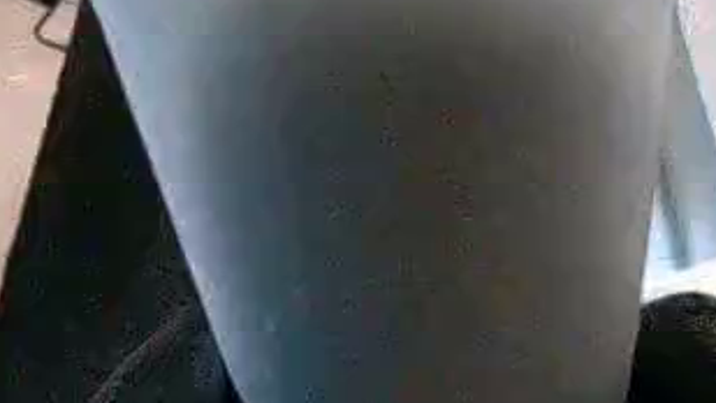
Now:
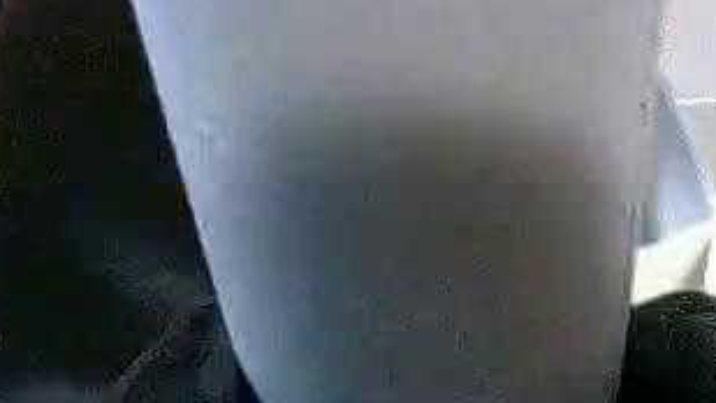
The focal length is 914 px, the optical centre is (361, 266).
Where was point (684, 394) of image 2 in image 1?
on the gripper
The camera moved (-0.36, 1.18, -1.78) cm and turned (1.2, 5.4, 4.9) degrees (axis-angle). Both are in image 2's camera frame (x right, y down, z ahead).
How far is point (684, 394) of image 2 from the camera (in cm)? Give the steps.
In image 1: it moves with the camera, so can't triangulate
Depth ≈ 8.4 cm
